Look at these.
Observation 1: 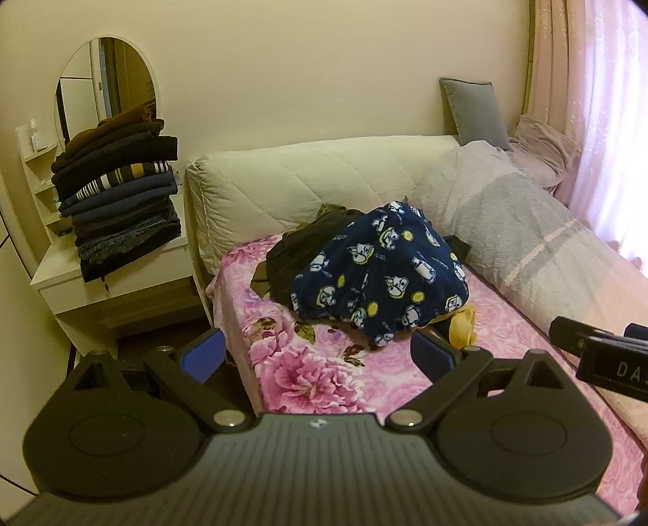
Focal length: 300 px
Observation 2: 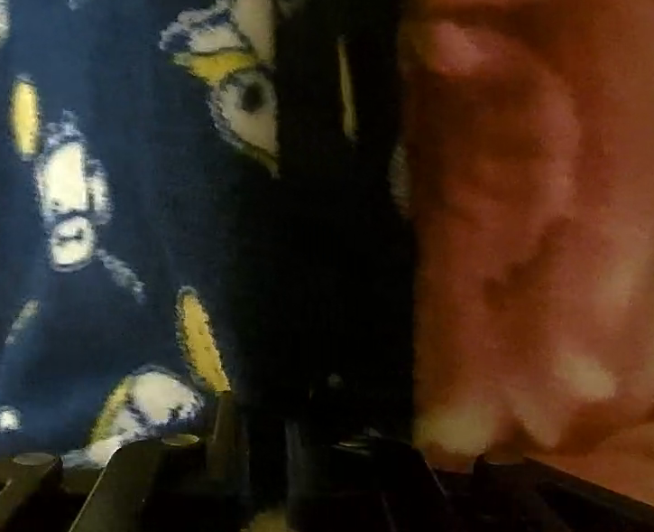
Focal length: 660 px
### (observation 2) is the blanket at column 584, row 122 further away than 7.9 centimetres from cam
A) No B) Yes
B

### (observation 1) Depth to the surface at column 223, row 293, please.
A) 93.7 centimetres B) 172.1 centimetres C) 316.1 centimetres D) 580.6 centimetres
A

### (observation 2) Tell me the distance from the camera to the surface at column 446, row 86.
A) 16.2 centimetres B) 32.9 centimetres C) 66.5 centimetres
A

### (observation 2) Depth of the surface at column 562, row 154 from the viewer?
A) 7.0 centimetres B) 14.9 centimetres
B

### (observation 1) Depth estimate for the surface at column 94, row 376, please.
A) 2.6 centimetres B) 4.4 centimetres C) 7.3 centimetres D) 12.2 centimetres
C

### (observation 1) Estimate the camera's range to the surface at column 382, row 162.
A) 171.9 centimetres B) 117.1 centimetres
B

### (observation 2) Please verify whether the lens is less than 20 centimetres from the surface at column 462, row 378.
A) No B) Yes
B

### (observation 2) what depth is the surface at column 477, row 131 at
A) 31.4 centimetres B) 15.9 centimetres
B

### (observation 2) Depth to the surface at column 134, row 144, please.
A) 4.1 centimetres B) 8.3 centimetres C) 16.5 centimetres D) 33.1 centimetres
C

